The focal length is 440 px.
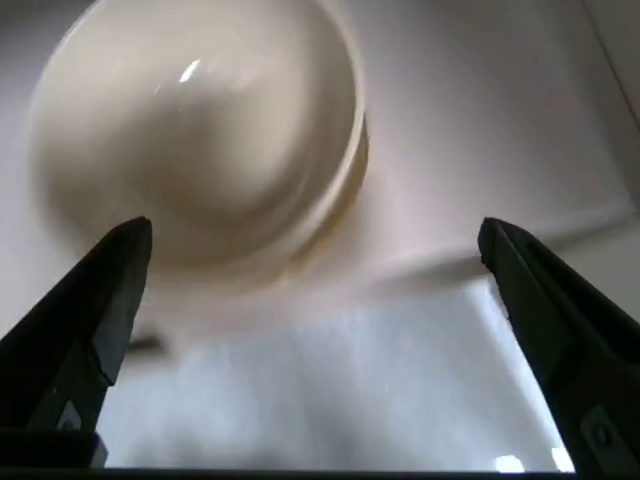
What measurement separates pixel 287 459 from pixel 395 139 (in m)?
0.492

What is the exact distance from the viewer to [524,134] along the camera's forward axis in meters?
0.215

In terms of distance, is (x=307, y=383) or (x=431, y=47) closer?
(x=431, y=47)

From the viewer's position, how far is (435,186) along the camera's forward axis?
0.715ft

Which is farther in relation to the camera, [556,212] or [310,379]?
[310,379]

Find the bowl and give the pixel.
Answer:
[200,140]

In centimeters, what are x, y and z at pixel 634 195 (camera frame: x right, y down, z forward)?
(13.6, -1.9, 20.1)

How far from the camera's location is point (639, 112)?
0.197 metres

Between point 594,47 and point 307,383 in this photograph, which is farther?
point 307,383

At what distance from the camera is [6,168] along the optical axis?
0.255 metres

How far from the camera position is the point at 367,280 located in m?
0.215

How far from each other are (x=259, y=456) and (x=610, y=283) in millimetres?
495

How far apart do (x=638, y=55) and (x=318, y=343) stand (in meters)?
0.478

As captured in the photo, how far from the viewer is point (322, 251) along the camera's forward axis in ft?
0.724

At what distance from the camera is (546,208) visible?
0.207 metres

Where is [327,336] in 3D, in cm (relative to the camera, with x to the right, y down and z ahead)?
(0.9, 13.1, 59.5)

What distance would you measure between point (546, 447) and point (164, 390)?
19.50 inches

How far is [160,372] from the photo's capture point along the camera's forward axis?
0.620 metres
